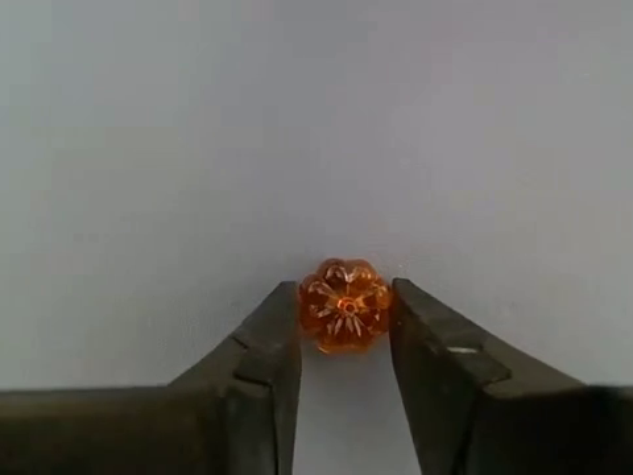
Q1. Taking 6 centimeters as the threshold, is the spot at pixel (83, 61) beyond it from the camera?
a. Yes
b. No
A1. a.

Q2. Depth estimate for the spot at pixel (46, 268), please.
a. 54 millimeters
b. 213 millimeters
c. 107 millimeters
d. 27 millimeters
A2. c.

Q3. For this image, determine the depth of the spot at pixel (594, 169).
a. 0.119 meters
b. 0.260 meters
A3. a.

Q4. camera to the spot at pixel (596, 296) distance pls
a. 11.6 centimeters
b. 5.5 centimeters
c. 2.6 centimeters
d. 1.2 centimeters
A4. a.

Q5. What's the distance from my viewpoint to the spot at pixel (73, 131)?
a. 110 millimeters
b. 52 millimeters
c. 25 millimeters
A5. a.

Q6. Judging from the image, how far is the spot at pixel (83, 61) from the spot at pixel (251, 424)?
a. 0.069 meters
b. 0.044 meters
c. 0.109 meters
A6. c.

